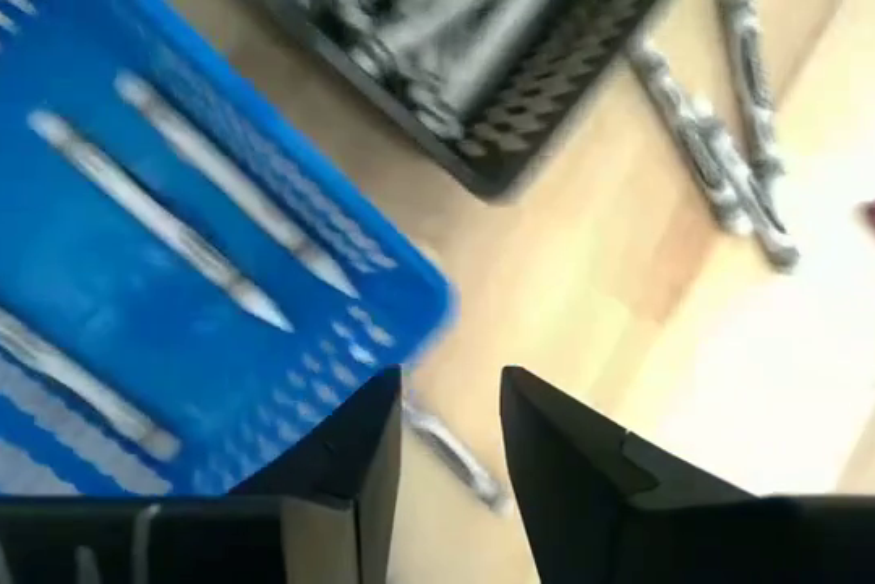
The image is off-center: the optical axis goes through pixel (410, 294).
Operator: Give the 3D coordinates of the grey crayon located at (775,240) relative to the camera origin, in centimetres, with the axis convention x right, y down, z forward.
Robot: (14.2, -2.1, 20.1)
